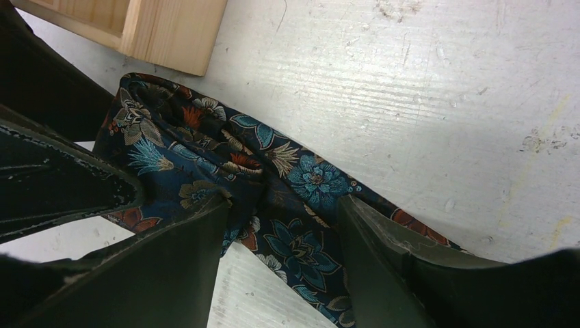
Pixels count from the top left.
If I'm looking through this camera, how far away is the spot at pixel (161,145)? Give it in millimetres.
139 millimetres

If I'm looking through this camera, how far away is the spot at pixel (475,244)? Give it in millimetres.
131 millimetres

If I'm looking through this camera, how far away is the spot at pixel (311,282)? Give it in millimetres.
151 millimetres

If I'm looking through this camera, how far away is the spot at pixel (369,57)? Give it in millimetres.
143 millimetres

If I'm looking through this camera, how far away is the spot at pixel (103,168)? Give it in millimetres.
119 millimetres

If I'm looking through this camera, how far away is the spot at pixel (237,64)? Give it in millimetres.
172 millimetres

